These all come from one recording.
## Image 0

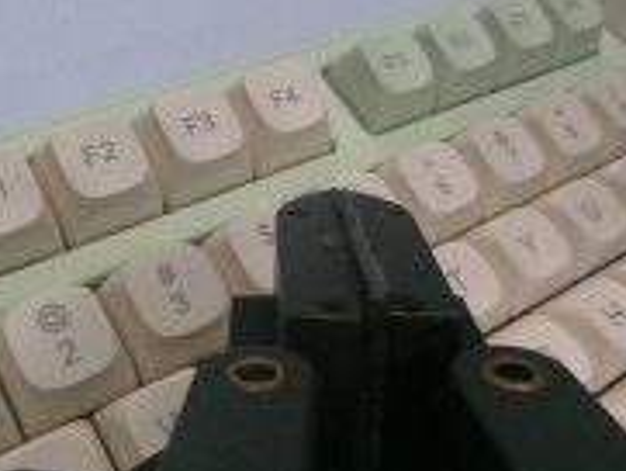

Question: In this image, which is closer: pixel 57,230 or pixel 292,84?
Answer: Pixel 57,230 sits closer.

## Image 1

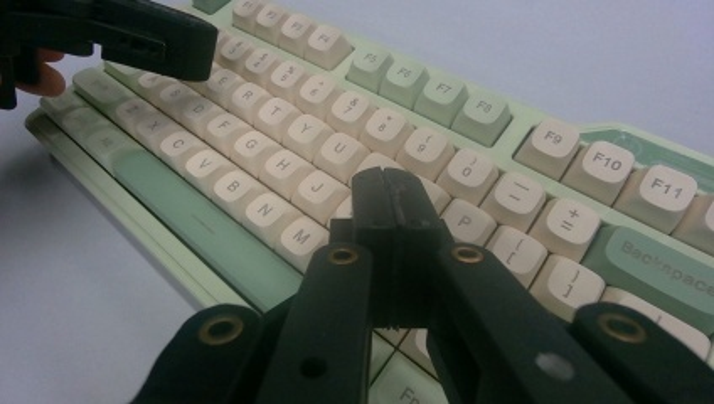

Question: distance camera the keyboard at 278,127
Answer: Depth: 0.159 m.

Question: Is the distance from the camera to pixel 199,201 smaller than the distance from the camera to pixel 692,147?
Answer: Yes

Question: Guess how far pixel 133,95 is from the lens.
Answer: Close to 0.182 m.

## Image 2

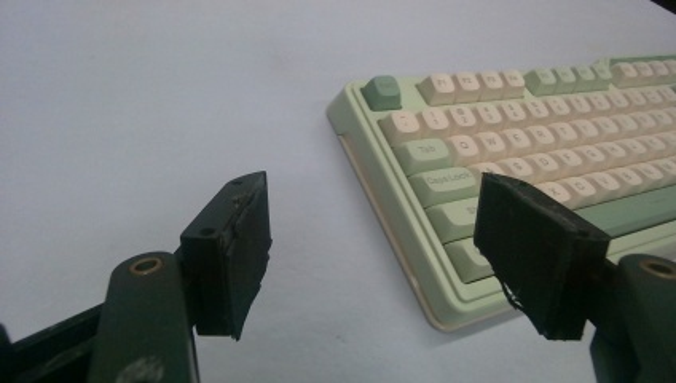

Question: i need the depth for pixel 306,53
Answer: Looks like 0.275 m.

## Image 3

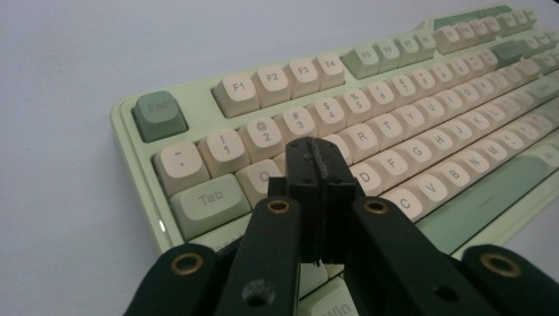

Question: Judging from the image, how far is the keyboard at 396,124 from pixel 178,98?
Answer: Approximately 0.112 m.

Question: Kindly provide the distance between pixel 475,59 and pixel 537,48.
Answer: Somewhere around 0.082 m.

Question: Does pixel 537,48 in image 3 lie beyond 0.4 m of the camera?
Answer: No

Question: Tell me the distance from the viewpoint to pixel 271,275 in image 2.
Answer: 0.153 m or so.

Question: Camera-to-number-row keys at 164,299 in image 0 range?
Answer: 0.113 m, roughly.

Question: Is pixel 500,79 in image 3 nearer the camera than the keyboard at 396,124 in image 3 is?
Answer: No

